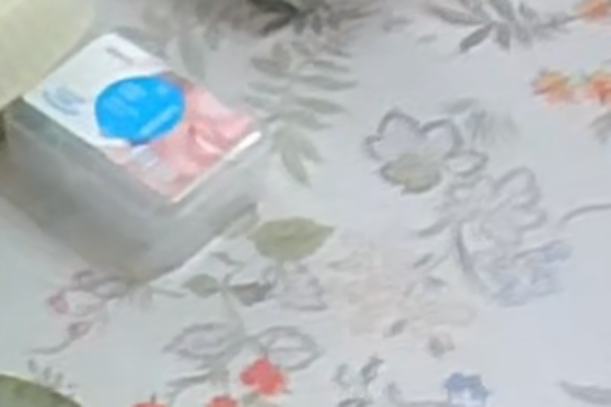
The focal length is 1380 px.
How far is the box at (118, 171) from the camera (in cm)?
51.2
